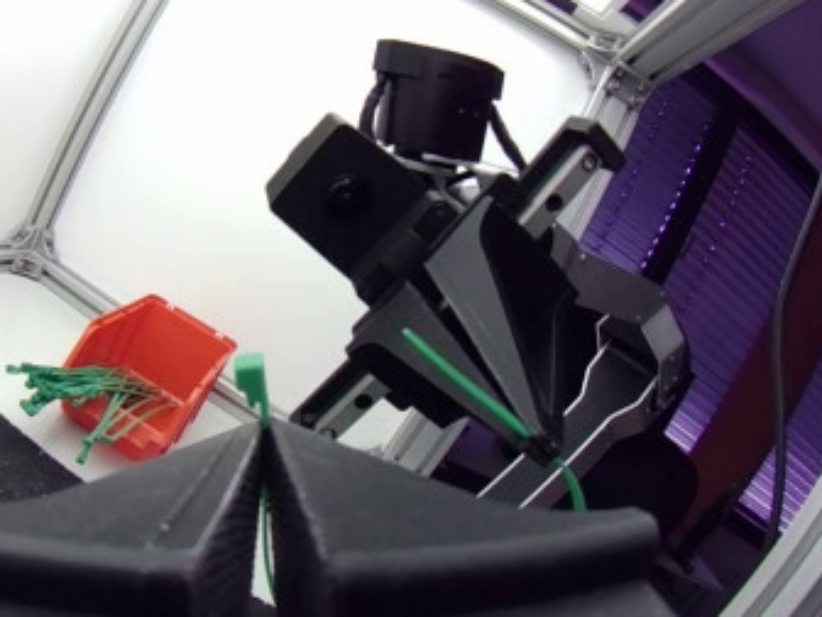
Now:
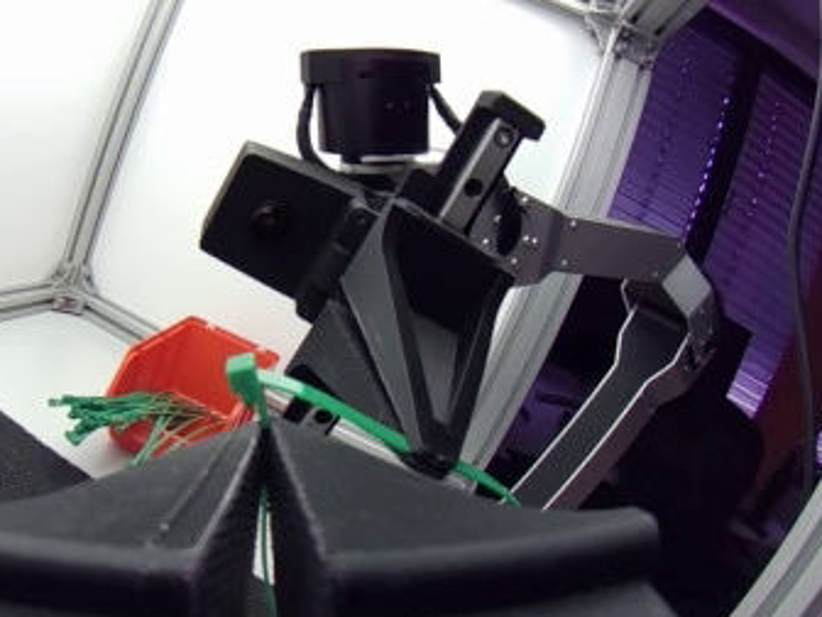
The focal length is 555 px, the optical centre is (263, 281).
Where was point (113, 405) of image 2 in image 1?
[71, 377]
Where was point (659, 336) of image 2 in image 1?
[624, 375]
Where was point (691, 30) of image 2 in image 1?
[678, 78]
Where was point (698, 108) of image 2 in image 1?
[668, 151]
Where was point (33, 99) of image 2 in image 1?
[20, 54]
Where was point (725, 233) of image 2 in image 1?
[679, 275]
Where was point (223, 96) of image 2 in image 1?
[211, 77]
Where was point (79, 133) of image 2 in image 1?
[60, 95]
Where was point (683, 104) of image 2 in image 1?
[655, 144]
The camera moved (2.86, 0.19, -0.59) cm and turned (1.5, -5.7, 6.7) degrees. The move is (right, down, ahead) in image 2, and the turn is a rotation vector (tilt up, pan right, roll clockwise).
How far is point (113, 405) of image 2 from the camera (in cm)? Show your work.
Match in image 1: (71, 377)
Lens distortion: too large to triangulate
Estimated depth ≈ 56.4 cm
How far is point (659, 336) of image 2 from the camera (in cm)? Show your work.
Match in image 1: (624, 375)
Lens distortion: too large to triangulate
Estimated depth ≈ 33.4 cm
